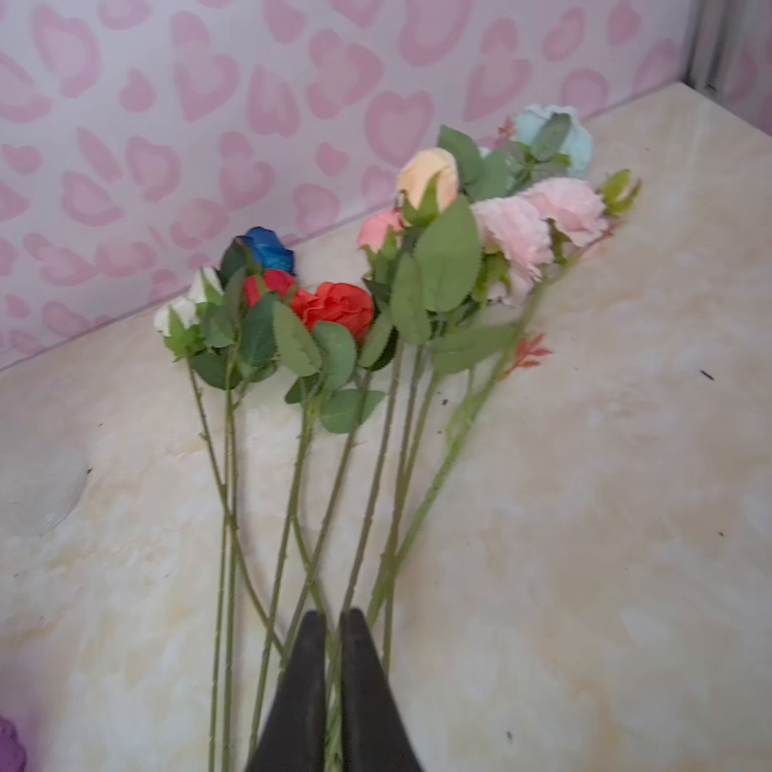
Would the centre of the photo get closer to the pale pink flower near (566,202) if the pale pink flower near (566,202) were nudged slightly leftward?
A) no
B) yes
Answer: B
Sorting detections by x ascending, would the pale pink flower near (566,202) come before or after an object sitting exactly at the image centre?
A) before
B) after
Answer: B
